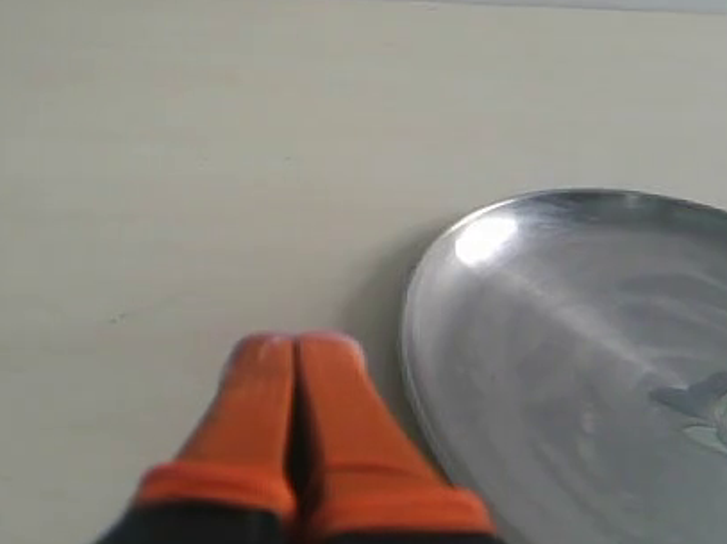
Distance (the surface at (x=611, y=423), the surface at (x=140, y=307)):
19.6 cm.
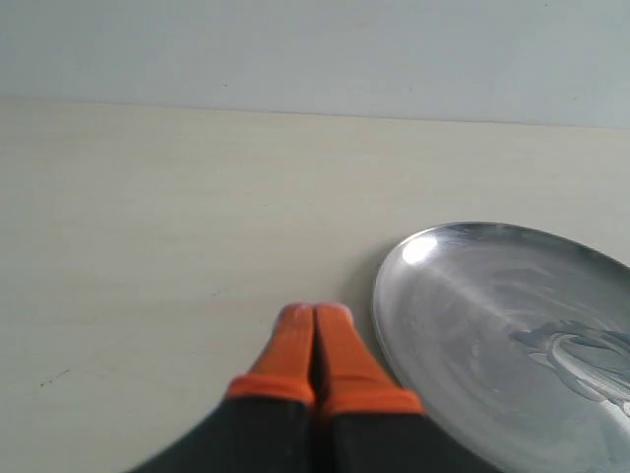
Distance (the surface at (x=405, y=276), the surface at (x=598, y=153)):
41.8 cm.
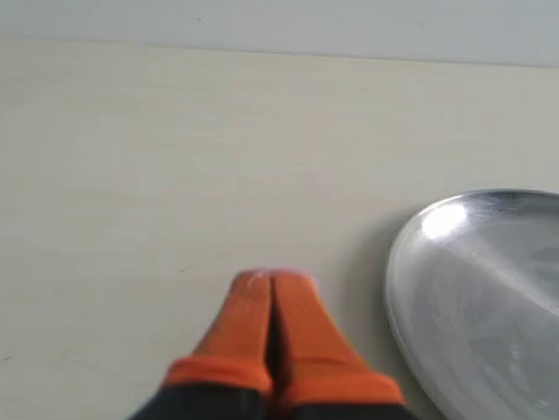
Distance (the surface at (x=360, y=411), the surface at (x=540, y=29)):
68.3 cm.
